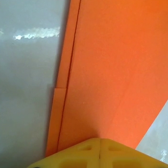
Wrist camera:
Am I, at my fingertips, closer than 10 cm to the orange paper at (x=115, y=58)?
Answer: Yes.
